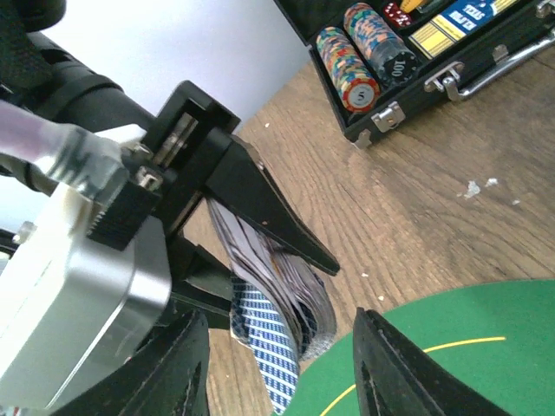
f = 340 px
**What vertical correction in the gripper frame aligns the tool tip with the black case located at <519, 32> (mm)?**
up by 86 millimeters

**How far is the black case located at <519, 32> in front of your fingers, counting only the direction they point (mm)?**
247 millimeters

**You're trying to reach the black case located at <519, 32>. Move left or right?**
right

